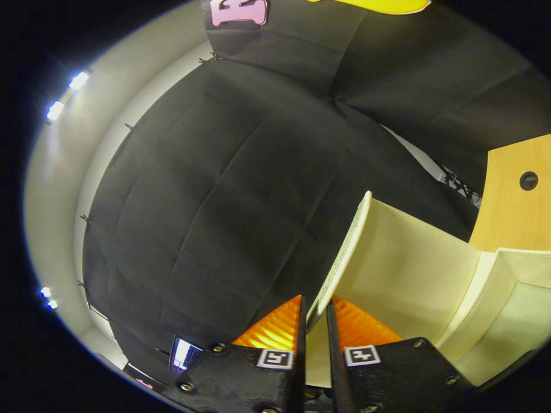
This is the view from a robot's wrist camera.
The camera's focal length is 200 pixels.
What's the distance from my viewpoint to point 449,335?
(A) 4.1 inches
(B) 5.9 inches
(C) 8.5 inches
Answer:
(A)
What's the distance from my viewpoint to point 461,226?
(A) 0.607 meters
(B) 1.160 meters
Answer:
(A)
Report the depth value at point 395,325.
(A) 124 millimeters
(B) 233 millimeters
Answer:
(A)
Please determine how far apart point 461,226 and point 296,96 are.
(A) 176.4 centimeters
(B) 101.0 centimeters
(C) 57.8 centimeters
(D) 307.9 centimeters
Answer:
(B)
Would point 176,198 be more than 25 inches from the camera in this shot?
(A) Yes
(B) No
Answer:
(A)
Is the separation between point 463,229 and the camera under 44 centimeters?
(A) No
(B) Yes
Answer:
(A)
